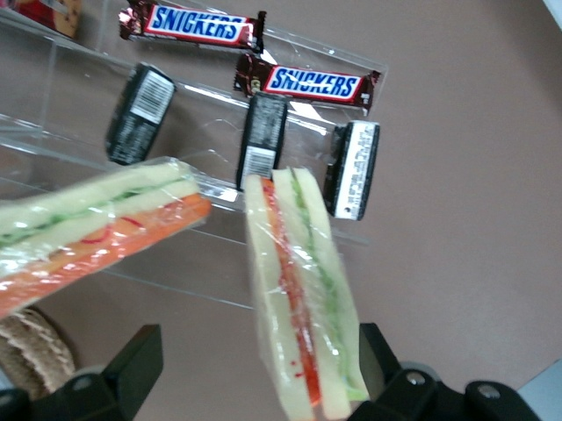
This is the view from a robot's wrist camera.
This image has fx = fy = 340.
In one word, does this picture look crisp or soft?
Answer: Soft
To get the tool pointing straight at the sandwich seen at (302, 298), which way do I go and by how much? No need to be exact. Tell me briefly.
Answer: Approximately 2 cm right and 0 cm up.
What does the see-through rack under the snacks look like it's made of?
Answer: It looks like it's made of clear plastic.
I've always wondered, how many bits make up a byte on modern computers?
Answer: Eight bits
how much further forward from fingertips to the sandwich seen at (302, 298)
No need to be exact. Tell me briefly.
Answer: Still 3 cm.
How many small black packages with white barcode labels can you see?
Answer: There are three small black packages with barcode labels.
